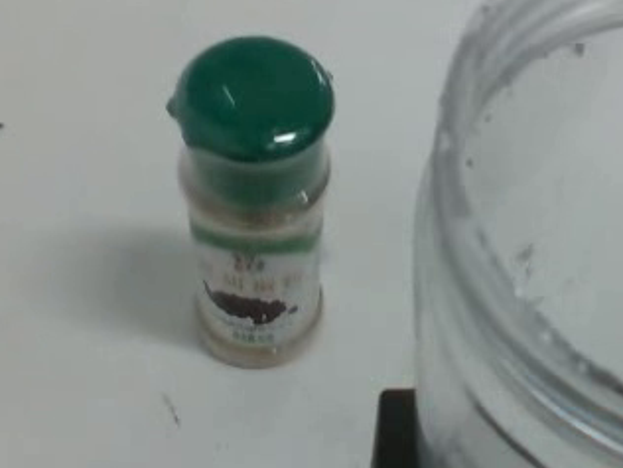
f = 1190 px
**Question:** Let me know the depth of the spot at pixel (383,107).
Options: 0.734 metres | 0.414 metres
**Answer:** 0.414 metres

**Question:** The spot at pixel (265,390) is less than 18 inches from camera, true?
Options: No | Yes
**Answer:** Yes

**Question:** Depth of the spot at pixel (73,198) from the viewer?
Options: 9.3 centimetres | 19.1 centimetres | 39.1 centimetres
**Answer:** 39.1 centimetres

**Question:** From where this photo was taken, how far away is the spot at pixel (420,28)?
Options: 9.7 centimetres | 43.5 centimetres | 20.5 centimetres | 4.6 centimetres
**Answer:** 43.5 centimetres

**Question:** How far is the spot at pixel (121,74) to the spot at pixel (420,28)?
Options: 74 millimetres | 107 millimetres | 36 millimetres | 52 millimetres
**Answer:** 107 millimetres

